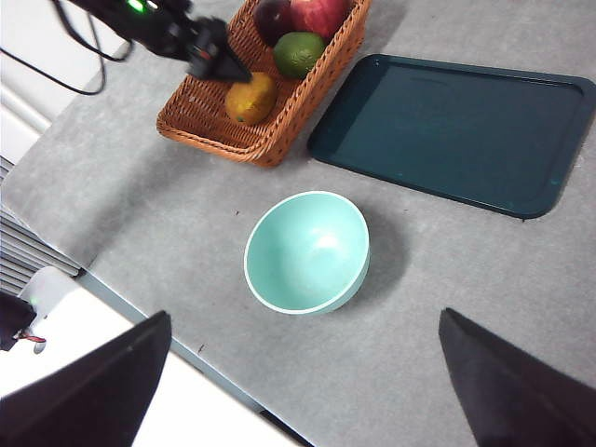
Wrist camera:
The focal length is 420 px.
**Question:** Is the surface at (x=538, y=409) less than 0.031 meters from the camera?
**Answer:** No

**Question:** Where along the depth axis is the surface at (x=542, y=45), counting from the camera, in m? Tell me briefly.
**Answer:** The estimated depth of the surface at (x=542, y=45) from the camera is 0.451 meters.

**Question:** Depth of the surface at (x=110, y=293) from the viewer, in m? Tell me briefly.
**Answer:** Measured from the camera, the surface at (x=110, y=293) is 0.513 meters away.

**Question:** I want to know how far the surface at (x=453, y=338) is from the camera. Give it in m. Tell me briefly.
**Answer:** Seen from the camera, the surface at (x=453, y=338) lies at a depth of 0.111 meters.

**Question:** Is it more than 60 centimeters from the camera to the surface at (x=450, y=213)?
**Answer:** No

